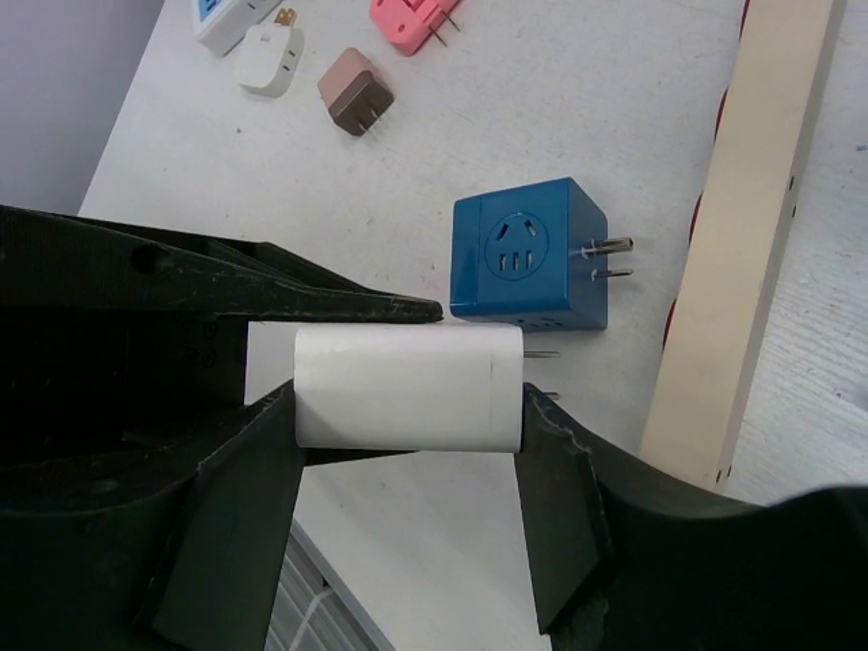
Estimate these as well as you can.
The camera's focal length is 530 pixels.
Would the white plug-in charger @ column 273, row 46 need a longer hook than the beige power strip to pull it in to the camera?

yes

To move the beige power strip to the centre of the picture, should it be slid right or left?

left

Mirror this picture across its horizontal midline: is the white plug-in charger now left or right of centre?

left

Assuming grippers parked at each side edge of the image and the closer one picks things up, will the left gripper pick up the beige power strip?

no

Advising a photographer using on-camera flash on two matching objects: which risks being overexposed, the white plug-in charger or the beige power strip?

the beige power strip

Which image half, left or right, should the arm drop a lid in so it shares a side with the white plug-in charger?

left

